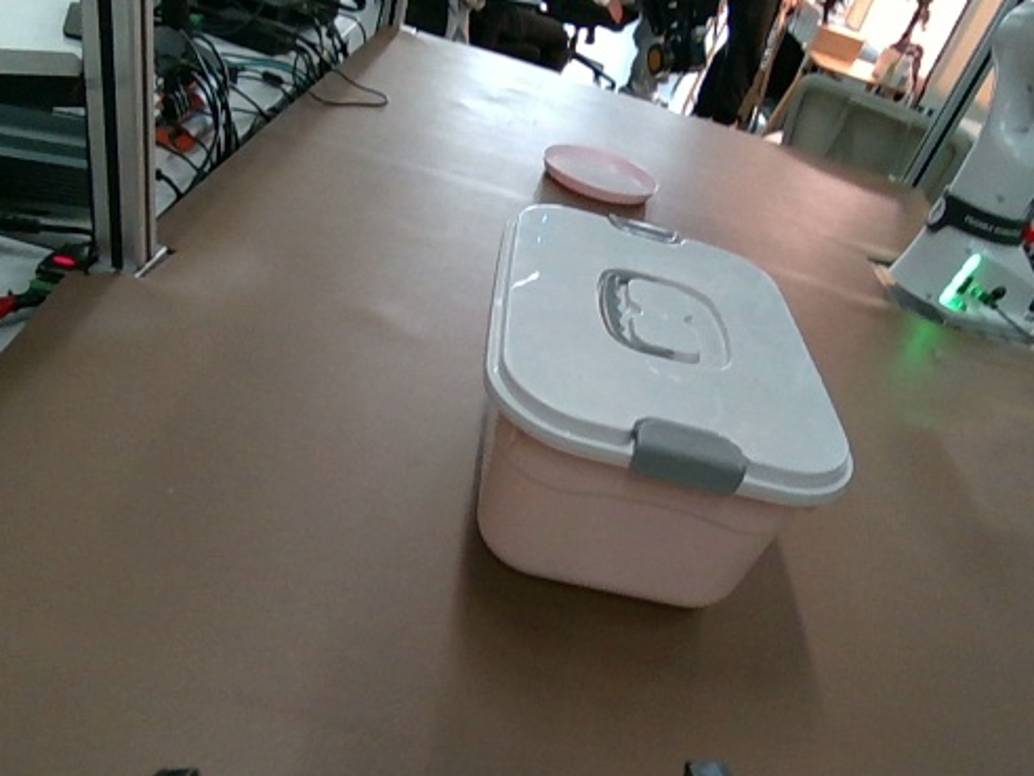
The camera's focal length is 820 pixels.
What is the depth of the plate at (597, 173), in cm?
125.5
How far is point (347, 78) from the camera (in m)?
1.347
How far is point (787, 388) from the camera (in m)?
0.538
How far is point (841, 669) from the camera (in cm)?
57.5
